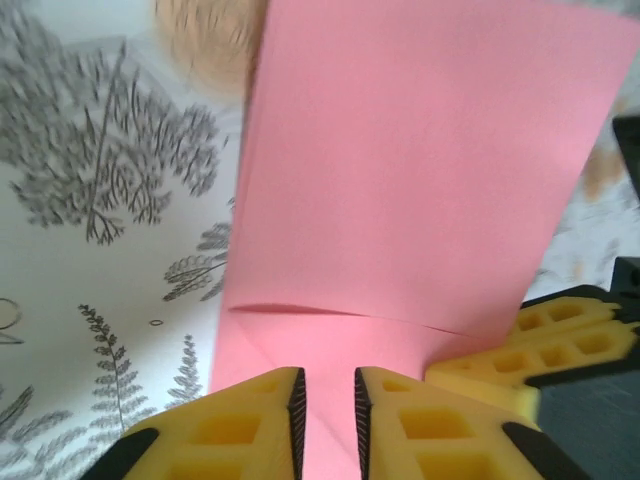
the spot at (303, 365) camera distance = 13.2 cm
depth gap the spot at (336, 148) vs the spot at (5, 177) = 3.7 cm
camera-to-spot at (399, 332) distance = 13.5 cm
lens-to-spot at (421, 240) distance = 12.6 cm
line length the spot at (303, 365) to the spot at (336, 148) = 7.2 cm
